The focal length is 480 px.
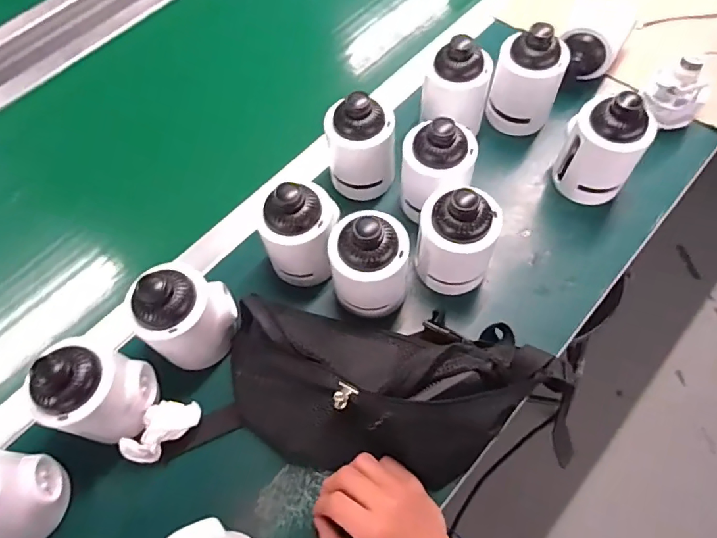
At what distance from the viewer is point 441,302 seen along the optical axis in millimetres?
523

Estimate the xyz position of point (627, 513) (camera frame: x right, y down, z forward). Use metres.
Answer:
(0.652, 0.593, 1.173)

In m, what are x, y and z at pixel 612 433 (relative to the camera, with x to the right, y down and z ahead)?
(0.633, 0.409, 1.207)

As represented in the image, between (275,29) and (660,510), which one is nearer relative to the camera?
(275,29)

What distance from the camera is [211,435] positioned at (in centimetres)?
46.9

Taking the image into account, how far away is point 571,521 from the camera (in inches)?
47.16

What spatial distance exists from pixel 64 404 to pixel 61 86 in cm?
56.6

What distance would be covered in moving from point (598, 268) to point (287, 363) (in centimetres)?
35.9

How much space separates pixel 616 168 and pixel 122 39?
0.770m

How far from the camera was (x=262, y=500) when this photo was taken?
1.449ft

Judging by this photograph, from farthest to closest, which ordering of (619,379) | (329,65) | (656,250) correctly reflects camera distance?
(656,250), (619,379), (329,65)

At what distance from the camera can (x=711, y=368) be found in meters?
1.252

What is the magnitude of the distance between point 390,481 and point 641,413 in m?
1.111

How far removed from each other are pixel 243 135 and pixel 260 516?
833mm

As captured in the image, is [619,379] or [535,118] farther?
[619,379]

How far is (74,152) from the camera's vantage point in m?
0.795

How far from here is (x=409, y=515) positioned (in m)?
0.386

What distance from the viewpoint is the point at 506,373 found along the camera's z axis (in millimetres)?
426

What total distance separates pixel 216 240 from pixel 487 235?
1.052ft

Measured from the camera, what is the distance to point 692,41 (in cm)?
66.4

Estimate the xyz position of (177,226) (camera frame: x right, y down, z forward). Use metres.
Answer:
(-0.384, -0.090, 1.029)

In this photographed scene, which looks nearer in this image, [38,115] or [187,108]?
[38,115]

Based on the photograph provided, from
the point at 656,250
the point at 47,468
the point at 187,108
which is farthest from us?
the point at 656,250
